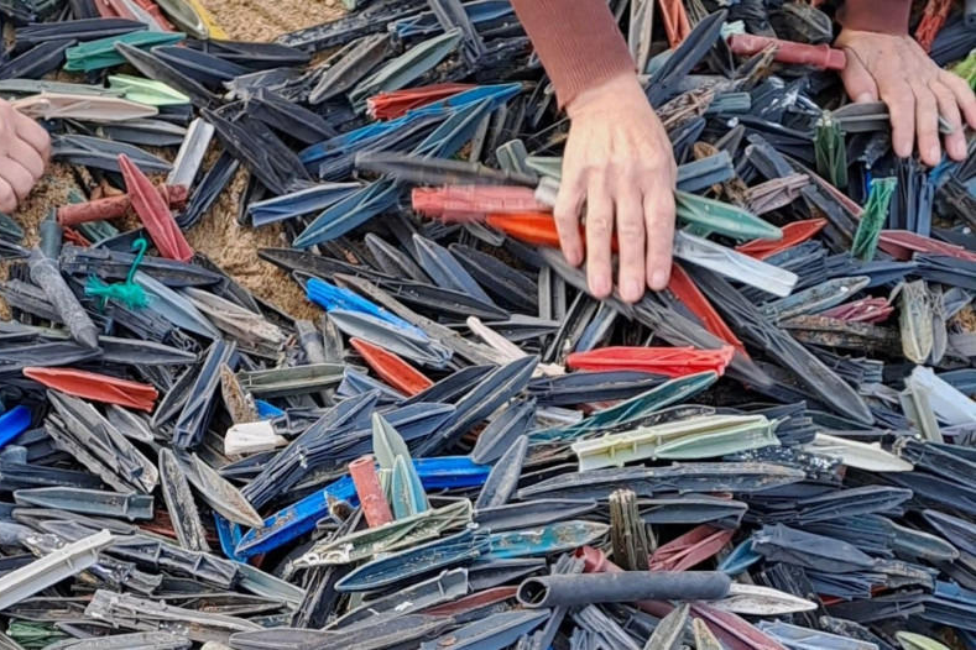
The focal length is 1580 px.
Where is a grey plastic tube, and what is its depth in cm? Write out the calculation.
Location: (622, 588)
Opposite edges: (516, 593), (731, 581)
Size in pixels = √((731 - 516)² + (593 - 581)²) = 215 px
Physical size ≈ 15.3 cm
Depth = focal length × physical size / size in pixels = 1580 × 15.3 / 215 = 112.4 cm
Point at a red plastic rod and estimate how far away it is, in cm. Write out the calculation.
Location: (653, 360)
Opposite edges: (567, 360), (730, 360)
Size in pixels = 730 - 567 = 163 px
Physical size ≈ 12.9 cm
Depth = focal length × physical size / size in pixels = 1580 × 12.9 / 163 = 125.0 cm
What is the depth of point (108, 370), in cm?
128.4
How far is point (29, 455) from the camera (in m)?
1.25
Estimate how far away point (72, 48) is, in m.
1.43
